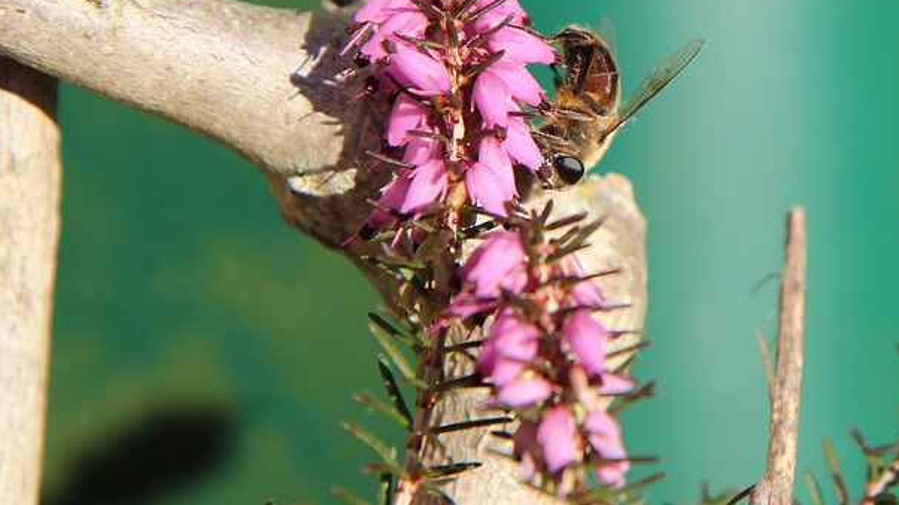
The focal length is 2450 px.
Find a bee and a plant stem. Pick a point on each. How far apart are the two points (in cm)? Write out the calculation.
Bee: at (592, 103), depth ≈ 19.5 cm
Plant stem: at (893, 464), depth ≈ 20.0 cm
Gap across the image ≈ 3.8 cm
Depth gap = 20.0 − 19.5 = 0.5 cm
Distance = √(gap across the image² + depth gap²) = √(3.8² + 0.5²) = 3.8 cm
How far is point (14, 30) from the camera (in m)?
0.191
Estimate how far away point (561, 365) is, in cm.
16.4
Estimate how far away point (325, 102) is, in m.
0.195
